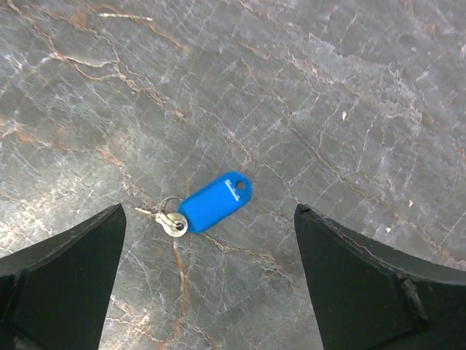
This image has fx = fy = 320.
| the blue key @ column 215, row 202 sideways correction (millimetres; count right as positive) | 3 |
